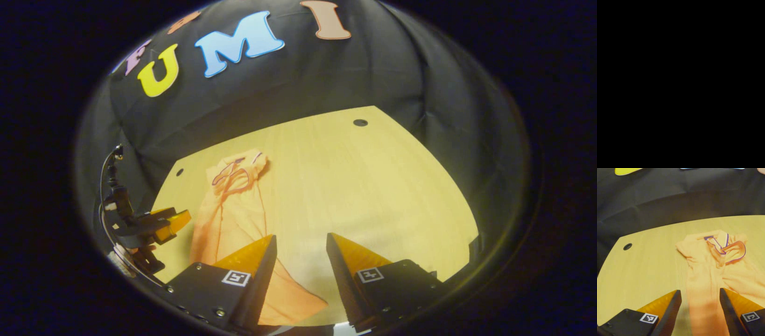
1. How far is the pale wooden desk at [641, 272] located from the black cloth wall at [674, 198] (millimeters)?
480 mm
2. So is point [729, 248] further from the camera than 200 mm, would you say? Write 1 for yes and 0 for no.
1
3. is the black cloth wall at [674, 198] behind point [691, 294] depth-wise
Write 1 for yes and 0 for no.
1
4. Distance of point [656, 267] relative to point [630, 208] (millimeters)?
495 mm
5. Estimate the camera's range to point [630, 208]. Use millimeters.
526 mm
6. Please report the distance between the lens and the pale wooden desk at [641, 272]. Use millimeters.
334 mm
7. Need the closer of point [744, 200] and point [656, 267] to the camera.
point [656, 267]
